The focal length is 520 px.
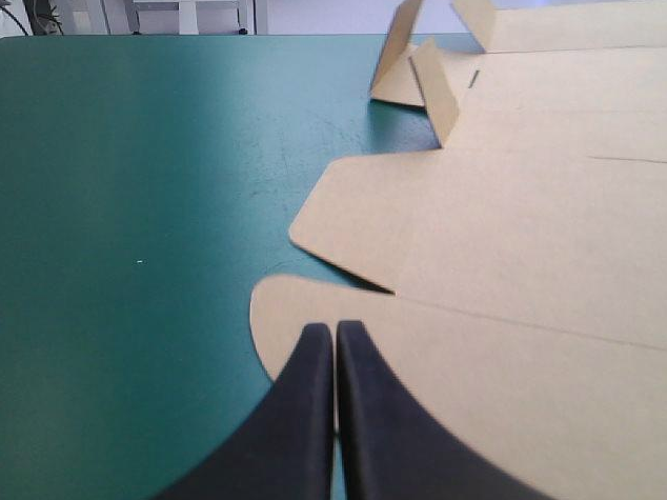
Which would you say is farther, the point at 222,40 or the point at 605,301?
the point at 222,40

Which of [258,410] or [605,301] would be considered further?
[605,301]

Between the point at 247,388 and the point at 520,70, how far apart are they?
486mm

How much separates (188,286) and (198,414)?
0.324ft

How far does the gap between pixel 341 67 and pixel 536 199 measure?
34.7 centimetres

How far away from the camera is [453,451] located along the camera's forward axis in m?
0.070

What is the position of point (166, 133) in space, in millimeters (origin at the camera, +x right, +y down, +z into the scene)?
(-167, -117, 517)

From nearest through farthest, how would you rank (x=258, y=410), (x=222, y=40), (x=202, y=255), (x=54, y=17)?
(x=258, y=410) → (x=202, y=255) → (x=222, y=40) → (x=54, y=17)

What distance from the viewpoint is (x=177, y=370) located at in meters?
0.319

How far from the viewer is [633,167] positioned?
40.6 centimetres

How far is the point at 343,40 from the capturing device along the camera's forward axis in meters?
0.717

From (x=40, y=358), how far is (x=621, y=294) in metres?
0.355

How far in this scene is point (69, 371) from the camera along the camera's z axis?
0.315 meters

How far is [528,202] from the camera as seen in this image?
40.1 centimetres

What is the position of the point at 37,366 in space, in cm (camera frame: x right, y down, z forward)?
(-17.6, 6.9, 31.5)

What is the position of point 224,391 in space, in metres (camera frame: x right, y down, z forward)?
(-0.064, 0.083, 0.310)

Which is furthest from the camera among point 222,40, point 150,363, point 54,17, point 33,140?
point 54,17

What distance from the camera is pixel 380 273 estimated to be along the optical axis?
0.379 m

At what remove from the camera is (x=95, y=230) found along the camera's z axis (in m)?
0.406

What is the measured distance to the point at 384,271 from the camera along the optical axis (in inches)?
14.97

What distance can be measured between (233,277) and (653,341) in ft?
0.871

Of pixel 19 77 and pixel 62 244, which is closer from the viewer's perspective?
pixel 62 244

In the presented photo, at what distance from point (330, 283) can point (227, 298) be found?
0.240ft
